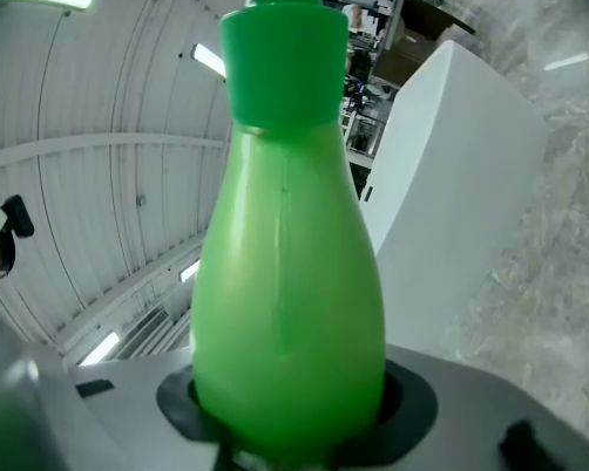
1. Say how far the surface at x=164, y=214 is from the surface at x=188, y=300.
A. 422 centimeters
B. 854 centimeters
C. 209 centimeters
C. 209 centimeters
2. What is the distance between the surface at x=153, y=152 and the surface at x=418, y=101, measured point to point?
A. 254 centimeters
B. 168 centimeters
A. 254 centimeters
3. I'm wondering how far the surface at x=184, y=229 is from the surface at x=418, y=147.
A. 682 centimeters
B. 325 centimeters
B. 325 centimeters
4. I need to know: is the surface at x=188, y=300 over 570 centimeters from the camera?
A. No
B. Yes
A. No
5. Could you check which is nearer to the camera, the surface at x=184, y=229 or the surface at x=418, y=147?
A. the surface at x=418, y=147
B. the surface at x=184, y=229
A. the surface at x=418, y=147
